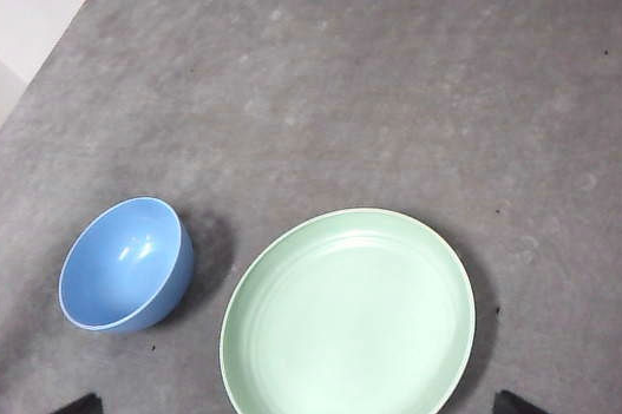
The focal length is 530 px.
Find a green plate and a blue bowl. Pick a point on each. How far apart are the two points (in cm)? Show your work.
Green plate: at (347, 336), depth ≈ 40.7 cm
Blue bowl: at (126, 274), depth ≈ 53.2 cm
Difference across the image ≈ 21.5 cm
Depth difference = 53.2 − 40.7 = 12.5 cm
Distance = √(difference across the image² + depth difference²) = √(21.5² + 12.5²) = 24.9 cm
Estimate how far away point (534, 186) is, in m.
0.406
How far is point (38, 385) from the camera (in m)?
0.529
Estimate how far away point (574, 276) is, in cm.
36.5
